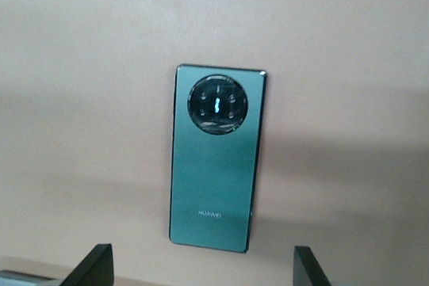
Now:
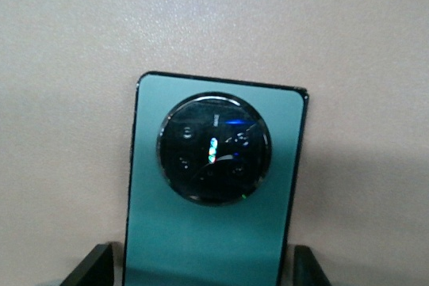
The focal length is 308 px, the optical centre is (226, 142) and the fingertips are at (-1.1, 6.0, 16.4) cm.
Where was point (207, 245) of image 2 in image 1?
[214, 160]
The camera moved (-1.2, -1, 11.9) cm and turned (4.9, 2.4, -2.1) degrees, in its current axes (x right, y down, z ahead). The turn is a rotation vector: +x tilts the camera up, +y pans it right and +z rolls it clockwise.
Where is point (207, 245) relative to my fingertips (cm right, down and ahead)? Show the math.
Same point in image 1: (214, 160)
Lens distortion: small
Corrected for the turn = (214, 160) rotated by (-4.9, -2.4, 2.1) degrees = (200, 186)
Parallax in y = 186 - 245 = -59 px
Pixels from centre = 186 - 142 = 44 px
Depth = (focal length · move down - pixels from centre · move ahead) / parallax = (308 · (-1) - 44 · 11.9) / (-59) = (-308 - 523.6) / (-59) = -831.6 / (-59) = 14.1 cm
Right of the camera = (x - centre x) · depth / focal length = (207 - 226) · 14.1 / 308 = -0.9 cm
Down from the camera = (y - centre y) · depth / focal length = (245 - 142) · 14.1 / 308 = 4.7 cm
Offset = (right, down, depth) - fingertips = (-0.9, 4.7, 14.1) - (-1.1, 6.0, 16.4) = (0.2, -1.3, -2.3) cm
Between the fingers? maybe
